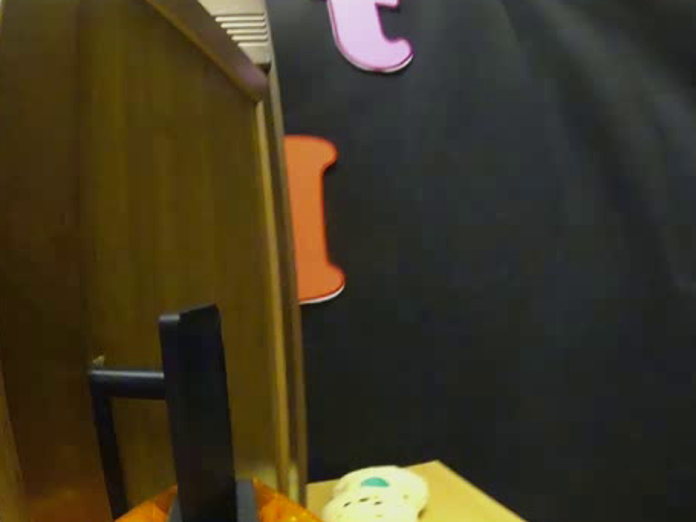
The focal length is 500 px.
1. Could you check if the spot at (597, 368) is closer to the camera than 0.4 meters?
no
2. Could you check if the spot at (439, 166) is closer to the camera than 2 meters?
yes
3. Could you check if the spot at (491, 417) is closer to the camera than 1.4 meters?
yes
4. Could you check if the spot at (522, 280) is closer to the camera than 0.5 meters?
no
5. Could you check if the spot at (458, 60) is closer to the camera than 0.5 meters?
no
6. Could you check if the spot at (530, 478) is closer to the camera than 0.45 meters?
no
